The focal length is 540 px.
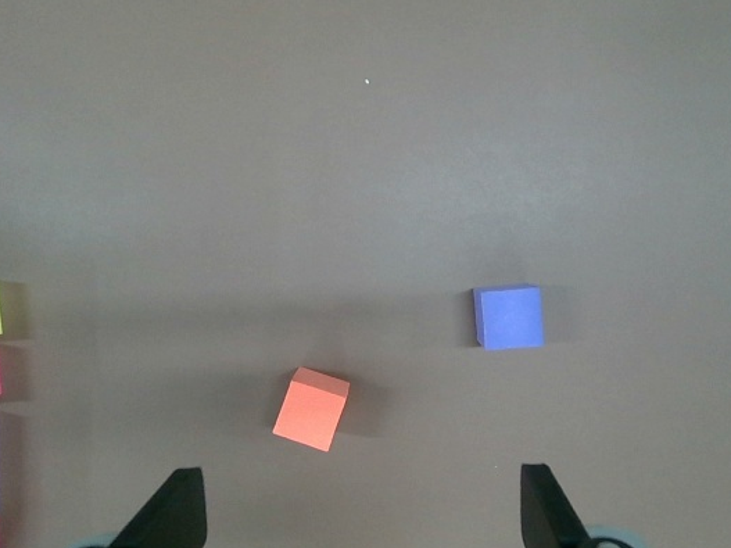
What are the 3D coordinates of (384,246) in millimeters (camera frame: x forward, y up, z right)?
(591, 30, 22)

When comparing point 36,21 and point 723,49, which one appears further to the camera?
point 36,21

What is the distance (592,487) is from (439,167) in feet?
1.32

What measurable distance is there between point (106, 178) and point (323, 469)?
0.41 meters

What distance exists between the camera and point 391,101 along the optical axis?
581 millimetres

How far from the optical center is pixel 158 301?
61.2 centimetres

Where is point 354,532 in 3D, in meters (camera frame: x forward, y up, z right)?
(0.613, -0.297, -0.012)

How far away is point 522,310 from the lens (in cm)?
52.4

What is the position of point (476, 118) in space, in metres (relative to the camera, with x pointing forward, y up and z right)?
(0.576, 0.168, 0.120)

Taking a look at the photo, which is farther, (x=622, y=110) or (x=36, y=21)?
(x=36, y=21)

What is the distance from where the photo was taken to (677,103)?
0.56m

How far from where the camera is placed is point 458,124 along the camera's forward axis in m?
0.58

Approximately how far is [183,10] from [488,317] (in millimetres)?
461

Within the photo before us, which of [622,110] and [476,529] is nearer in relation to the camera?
[622,110]

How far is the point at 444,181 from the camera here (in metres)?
0.58

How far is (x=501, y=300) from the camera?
0.53 m

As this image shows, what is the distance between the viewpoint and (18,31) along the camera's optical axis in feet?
1.98

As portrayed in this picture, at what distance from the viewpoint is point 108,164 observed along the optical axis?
23.88 inches

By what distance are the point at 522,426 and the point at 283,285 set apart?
311 millimetres

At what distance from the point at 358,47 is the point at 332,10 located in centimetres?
4.9

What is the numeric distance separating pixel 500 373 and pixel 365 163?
277mm
